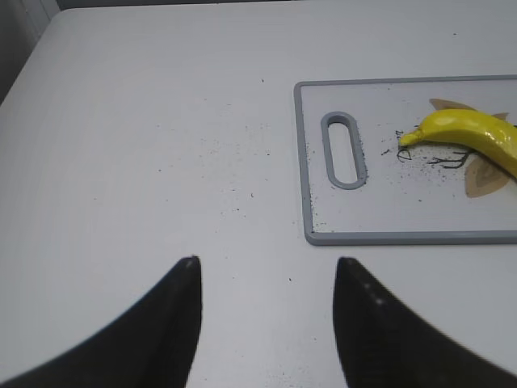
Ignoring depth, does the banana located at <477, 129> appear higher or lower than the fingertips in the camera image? higher
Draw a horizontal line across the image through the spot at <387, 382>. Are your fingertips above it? yes
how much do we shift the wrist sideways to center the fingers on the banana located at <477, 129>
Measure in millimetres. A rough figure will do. 212 millimeters right
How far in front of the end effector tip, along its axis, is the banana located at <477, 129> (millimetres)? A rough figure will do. 293 millimeters
